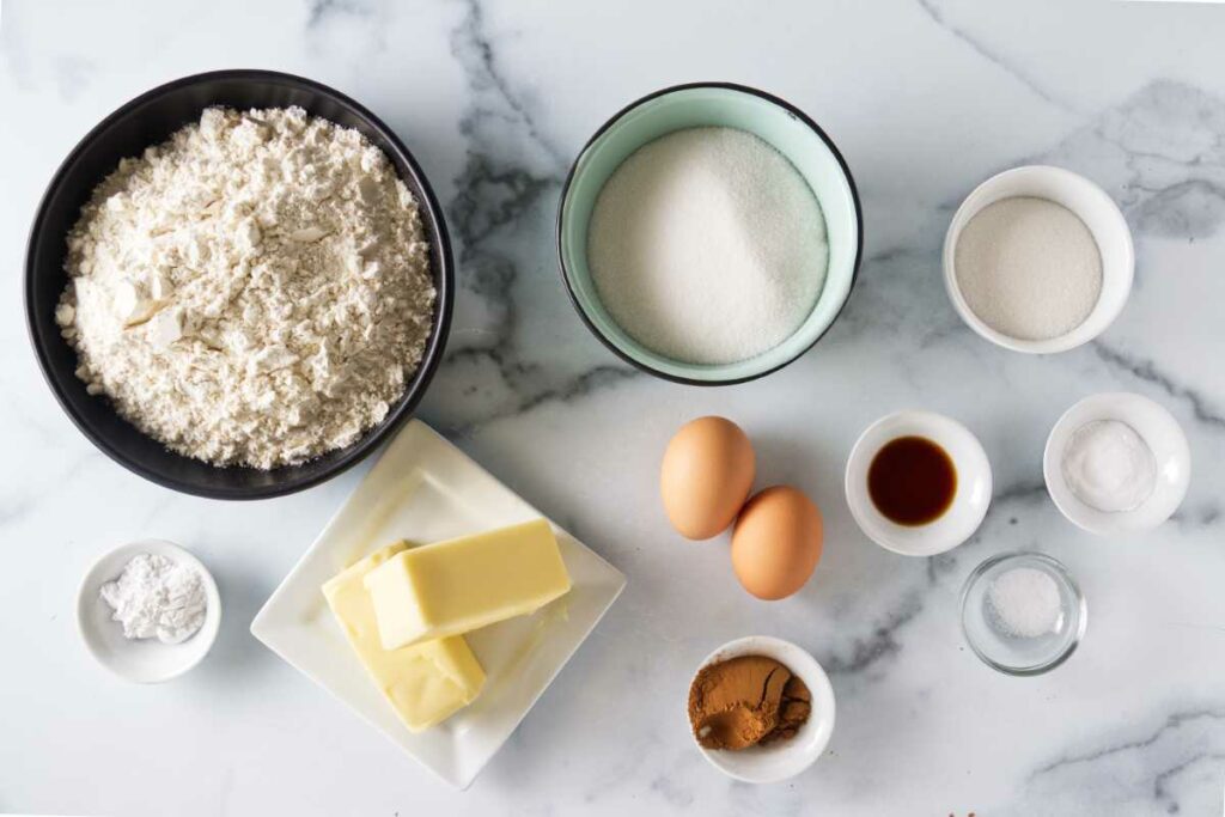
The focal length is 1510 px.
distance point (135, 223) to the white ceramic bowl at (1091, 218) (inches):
18
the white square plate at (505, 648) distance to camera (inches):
30
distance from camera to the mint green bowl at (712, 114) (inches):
29
